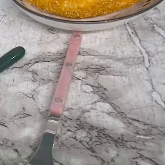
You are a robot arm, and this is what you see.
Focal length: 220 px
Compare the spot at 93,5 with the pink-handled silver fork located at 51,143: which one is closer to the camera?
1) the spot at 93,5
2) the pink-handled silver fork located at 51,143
2
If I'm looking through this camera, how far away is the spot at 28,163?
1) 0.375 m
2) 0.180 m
2
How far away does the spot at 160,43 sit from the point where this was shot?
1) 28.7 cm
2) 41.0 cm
1
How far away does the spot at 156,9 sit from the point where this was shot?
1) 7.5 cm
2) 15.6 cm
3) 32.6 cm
3
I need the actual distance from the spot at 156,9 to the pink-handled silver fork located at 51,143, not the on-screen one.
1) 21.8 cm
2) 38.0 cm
1
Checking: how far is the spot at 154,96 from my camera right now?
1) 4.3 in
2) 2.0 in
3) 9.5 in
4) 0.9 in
3
